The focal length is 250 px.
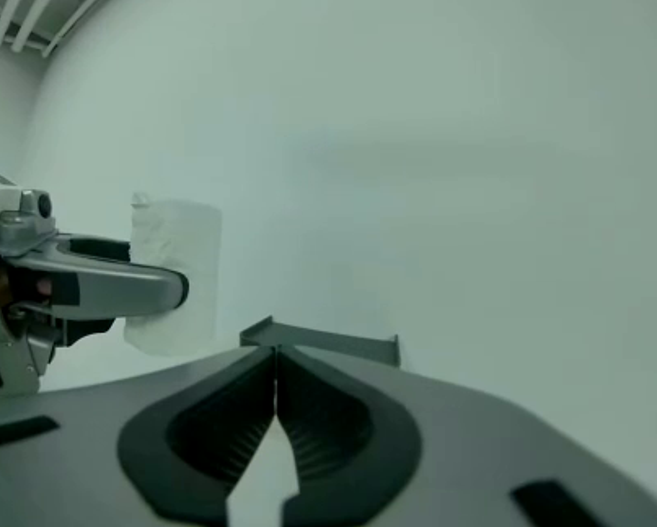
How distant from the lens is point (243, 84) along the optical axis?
0.341m

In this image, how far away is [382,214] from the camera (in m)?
0.305

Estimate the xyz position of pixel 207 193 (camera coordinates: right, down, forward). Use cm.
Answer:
(-19.8, -11.4, 36.2)

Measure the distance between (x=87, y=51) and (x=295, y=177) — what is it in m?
1.337

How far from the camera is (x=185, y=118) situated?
37.2cm

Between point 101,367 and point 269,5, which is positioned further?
point 101,367

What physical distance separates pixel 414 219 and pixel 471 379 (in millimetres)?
209

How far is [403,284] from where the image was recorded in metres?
0.303

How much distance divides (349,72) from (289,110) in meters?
0.108

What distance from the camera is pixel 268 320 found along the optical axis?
322 millimetres

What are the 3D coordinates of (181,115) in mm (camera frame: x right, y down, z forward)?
(-284, -292, 374)

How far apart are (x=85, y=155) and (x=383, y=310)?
0.885 meters

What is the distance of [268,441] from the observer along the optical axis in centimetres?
34.7

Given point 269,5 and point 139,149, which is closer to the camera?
point 269,5

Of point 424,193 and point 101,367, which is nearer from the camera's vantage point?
point 424,193

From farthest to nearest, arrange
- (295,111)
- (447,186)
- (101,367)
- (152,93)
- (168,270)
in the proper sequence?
(101,367) → (152,93) → (295,111) → (447,186) → (168,270)

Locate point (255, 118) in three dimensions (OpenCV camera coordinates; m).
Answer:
(-0.112, -0.233, 0.339)

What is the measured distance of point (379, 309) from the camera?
31.0 cm

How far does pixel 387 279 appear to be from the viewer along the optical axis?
30.7 centimetres

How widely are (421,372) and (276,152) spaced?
35.6 centimetres

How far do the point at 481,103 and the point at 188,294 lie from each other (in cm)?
39.3

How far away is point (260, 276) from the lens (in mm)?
345

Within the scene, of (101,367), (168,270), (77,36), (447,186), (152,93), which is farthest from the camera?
(77,36)
